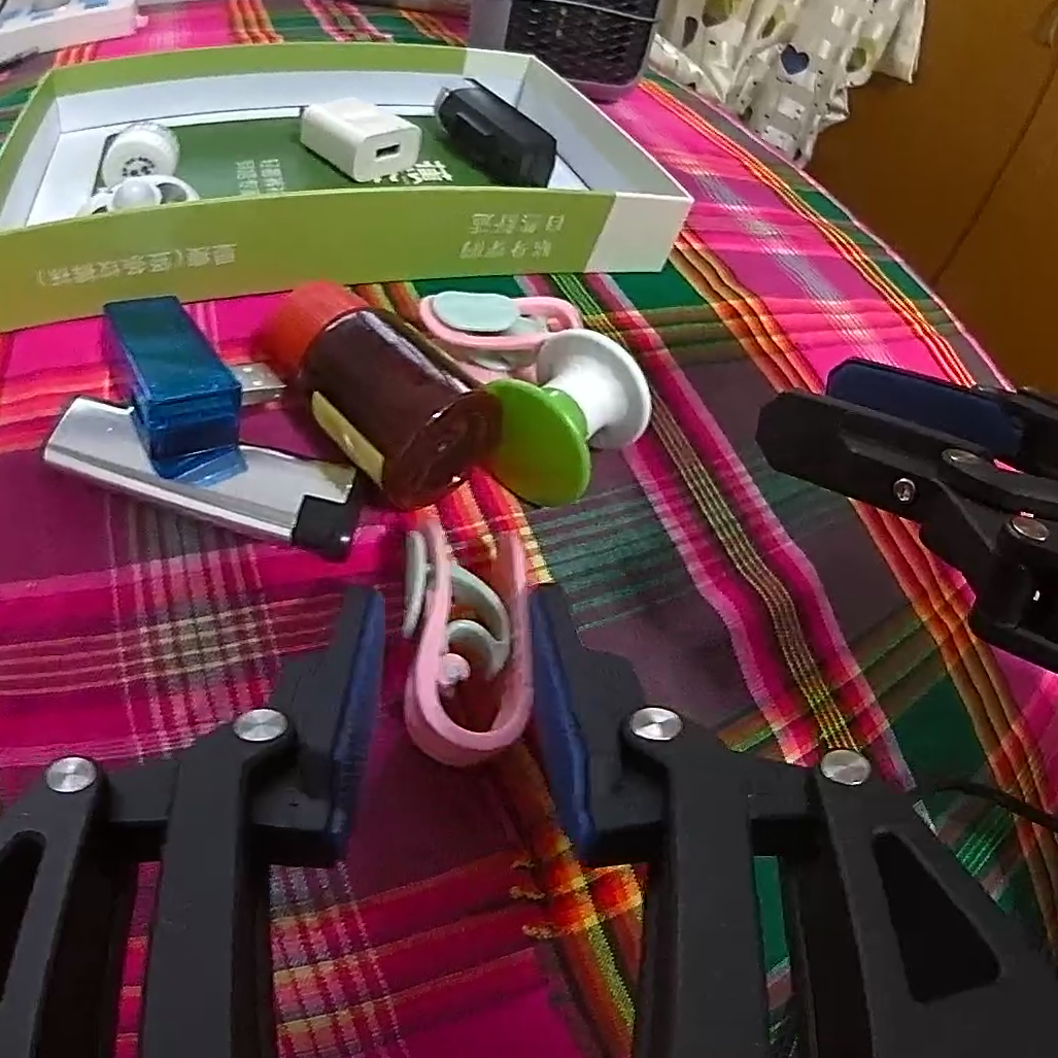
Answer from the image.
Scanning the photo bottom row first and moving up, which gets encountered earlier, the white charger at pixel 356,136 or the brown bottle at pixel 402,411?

the brown bottle

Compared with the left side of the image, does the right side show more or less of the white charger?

less

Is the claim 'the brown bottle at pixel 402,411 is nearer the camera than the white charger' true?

yes

